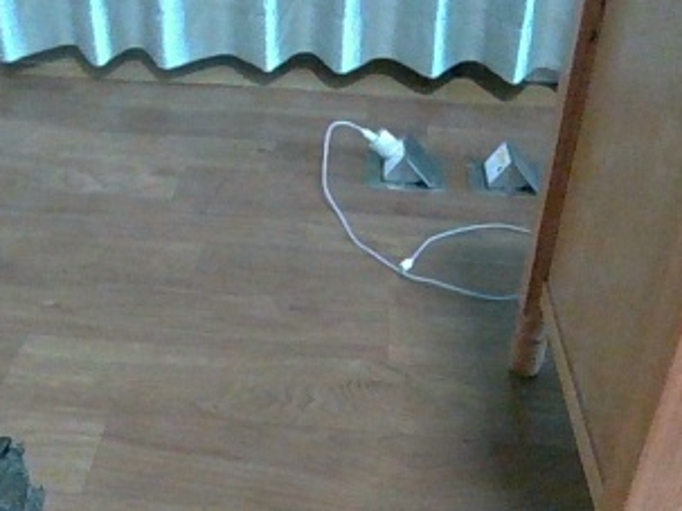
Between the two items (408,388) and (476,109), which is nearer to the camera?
(408,388)

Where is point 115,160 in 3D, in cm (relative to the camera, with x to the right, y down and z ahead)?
(-35.0, -14.6, 139.0)

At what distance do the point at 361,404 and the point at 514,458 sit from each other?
167 millimetres

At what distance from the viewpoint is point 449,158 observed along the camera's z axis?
1.470 metres

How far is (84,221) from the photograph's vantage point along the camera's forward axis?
4.017 ft

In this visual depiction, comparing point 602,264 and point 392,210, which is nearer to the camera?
point 602,264

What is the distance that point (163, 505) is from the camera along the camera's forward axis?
0.811 meters

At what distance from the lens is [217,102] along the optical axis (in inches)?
63.13

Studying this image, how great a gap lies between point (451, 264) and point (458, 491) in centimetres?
40.7

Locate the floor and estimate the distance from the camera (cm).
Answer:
(37, 327), 102.3 cm

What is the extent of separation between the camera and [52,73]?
1.683 m

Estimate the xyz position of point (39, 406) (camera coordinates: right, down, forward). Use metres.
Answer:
(-0.313, 0.156, 0.913)

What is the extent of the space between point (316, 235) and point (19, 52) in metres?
0.794

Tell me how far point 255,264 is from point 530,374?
0.378 m

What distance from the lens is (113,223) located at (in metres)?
1.229

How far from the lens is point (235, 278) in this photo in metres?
1.133

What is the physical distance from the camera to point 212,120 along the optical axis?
60.50 inches

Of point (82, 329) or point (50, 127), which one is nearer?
point (82, 329)
